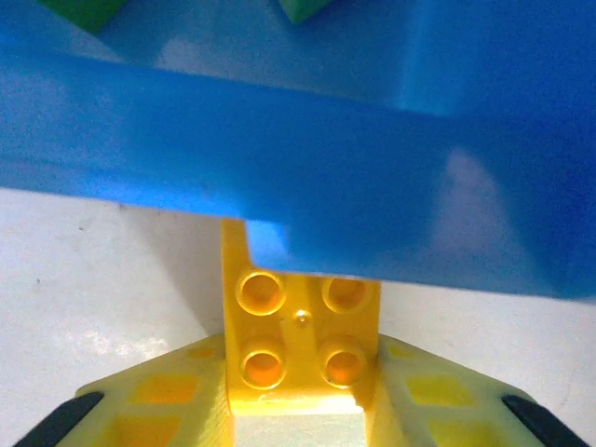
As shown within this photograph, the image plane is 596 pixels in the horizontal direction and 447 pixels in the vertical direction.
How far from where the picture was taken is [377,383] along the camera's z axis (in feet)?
0.240

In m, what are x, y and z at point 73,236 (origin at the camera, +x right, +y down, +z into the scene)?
(-0.052, 0.003, 0.085)

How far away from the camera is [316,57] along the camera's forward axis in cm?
7.8

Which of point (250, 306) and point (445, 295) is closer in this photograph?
point (250, 306)

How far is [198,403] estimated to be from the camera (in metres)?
0.061

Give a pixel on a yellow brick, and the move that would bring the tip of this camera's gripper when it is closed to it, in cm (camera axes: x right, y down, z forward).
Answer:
[300,326], offset (0.0, -1.2, -1.7)

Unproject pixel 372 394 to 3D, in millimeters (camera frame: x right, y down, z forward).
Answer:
(16, 35, 75)

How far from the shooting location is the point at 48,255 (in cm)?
8.6

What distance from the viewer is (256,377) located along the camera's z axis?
7.6 cm

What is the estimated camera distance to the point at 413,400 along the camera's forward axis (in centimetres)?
6.2

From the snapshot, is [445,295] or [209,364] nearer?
[209,364]

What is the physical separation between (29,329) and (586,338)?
14.9 cm

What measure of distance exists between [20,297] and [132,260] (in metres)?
0.029

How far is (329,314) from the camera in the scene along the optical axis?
77mm

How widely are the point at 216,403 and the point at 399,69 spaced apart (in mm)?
76

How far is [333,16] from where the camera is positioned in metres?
0.076

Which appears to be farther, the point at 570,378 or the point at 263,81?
the point at 570,378

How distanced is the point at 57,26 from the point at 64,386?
8.6 cm
